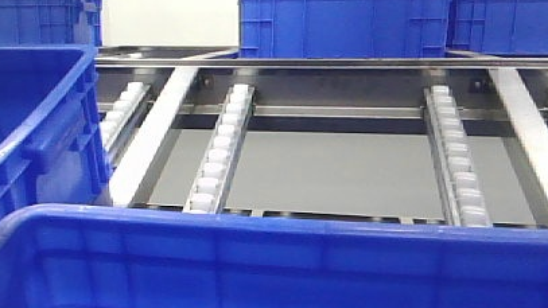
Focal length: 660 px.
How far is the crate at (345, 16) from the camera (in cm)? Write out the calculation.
True size ≈ 37.5 cm
Edges: (240, 17), (447, 17)
Size in pixels = 447 − 240 = 207 px
Depth = focal length × true size / size in pixels = 660 × 37.5 / 207 = 119.6 cm
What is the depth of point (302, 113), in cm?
99.8
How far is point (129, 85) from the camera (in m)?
1.01
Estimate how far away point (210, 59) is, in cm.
102.7
